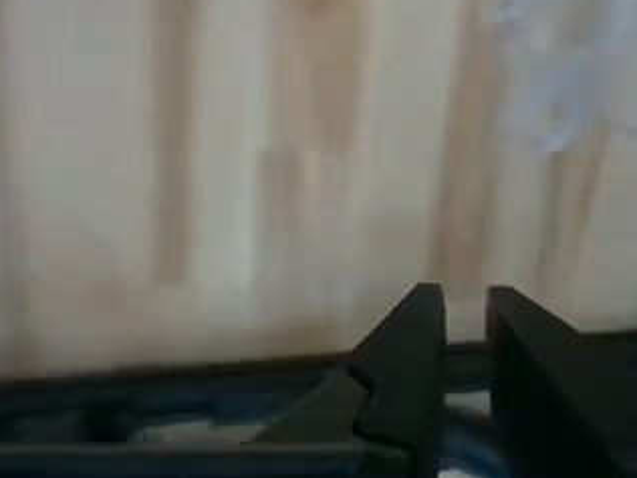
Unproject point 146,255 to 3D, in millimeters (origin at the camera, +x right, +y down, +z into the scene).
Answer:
(-74, 6, 298)

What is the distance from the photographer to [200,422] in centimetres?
31.8

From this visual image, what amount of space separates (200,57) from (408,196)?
0.113 m

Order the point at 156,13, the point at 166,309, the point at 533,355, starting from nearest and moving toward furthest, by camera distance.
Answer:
the point at 533,355 → the point at 156,13 → the point at 166,309

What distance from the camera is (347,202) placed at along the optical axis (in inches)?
12.01

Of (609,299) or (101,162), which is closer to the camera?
(101,162)

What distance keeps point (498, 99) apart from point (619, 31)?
6.9 cm

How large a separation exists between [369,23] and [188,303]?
5.93 inches

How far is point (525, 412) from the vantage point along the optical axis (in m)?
0.078

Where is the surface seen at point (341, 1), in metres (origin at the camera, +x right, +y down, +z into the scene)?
(0.010, -0.098, 0.264)

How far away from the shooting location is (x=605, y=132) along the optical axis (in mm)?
315

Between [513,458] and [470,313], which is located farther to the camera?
[470,313]

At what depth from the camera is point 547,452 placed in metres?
0.070

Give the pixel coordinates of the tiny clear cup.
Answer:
(603, 31)

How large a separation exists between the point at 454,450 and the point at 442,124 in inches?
5.78

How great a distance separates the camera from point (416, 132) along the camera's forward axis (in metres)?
0.296

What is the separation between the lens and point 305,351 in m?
0.338

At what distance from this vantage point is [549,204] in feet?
1.075
